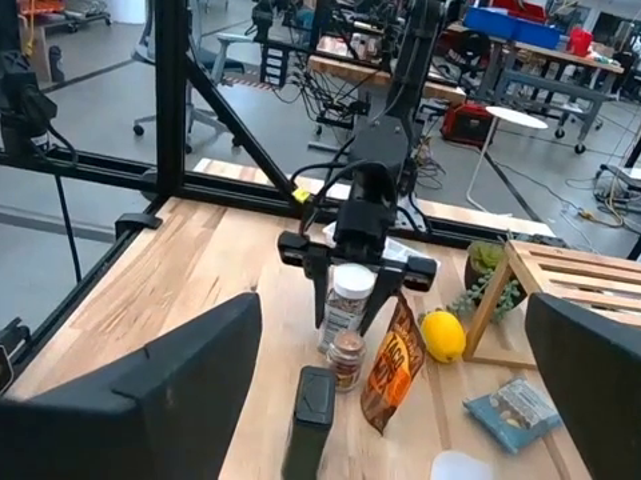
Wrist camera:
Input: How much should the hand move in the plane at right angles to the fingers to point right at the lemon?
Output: Right by 9.4 centimetres and down by 23.0 centimetres
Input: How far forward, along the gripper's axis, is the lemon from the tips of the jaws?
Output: Approx. 34.1 centimetres
